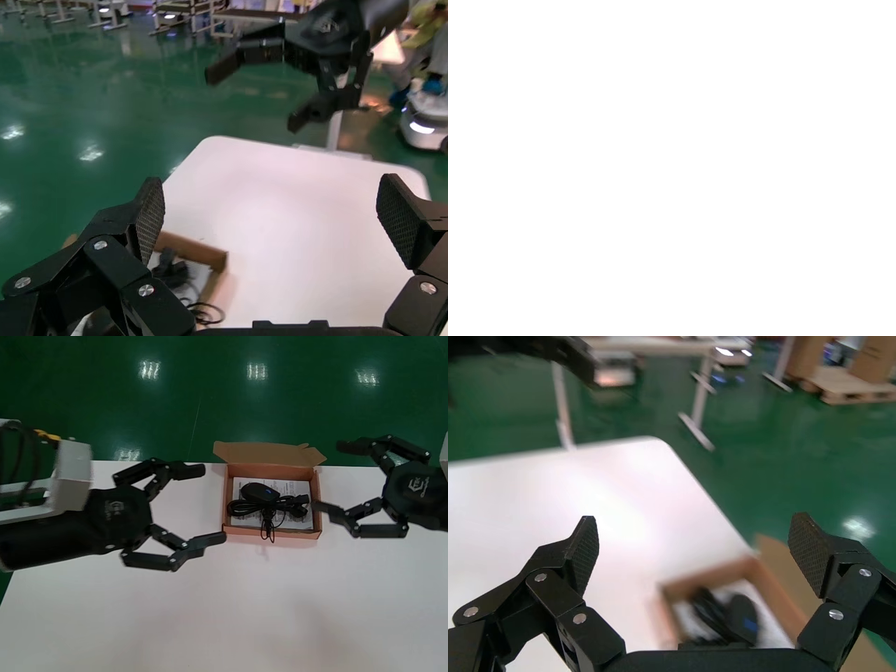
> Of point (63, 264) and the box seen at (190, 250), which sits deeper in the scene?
Of point (63, 264) and the box seen at (190, 250), the one with the larger depth is the box seen at (190, 250).
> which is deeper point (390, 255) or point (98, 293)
Checking point (390, 255) against point (98, 293), the farther from the camera turns out to be point (390, 255).
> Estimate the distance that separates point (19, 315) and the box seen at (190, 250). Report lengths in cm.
In the real scene, point (19, 315) and the box seen at (190, 250) are separated by 50.3cm, point to point.
